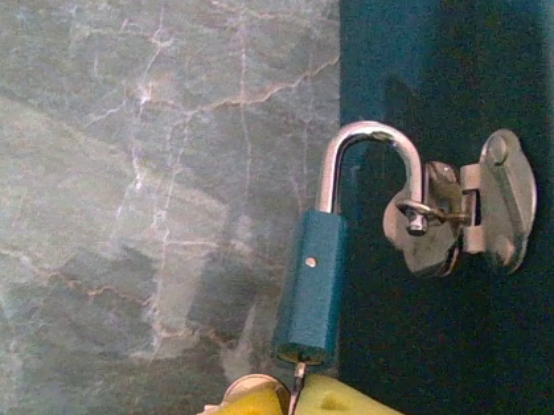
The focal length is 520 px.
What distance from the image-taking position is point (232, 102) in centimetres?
13.9

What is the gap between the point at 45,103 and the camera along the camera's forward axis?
0.123m

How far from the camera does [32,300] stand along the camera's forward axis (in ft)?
0.377

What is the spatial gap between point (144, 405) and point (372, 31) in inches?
4.21

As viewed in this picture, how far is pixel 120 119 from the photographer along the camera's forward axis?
0.128 meters

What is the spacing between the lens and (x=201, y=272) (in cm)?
12.8

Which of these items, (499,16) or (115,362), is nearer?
(499,16)

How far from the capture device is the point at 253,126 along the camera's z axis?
0.139 meters

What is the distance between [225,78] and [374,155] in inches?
1.78

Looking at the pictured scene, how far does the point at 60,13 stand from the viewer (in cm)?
12.8

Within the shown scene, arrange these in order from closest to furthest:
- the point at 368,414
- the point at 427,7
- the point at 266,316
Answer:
the point at 368,414 < the point at 427,7 < the point at 266,316

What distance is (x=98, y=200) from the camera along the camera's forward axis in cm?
12.3

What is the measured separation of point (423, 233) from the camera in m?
0.098

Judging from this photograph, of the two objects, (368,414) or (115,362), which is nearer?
(368,414)

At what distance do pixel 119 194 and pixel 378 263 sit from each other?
0.209 ft

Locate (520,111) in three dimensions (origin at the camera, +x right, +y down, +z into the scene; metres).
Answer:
(0.038, -0.015, 0.081)

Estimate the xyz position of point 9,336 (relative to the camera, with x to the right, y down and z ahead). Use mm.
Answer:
(-58, 28, 112)

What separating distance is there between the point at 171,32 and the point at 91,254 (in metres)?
0.061

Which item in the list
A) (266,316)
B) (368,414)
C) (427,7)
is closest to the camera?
(368,414)

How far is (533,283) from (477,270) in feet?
0.039

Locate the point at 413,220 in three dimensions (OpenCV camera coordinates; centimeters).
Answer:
(2.6, 0.2, 10.0)

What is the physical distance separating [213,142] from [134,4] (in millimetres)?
41

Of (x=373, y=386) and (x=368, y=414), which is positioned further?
(x=373, y=386)
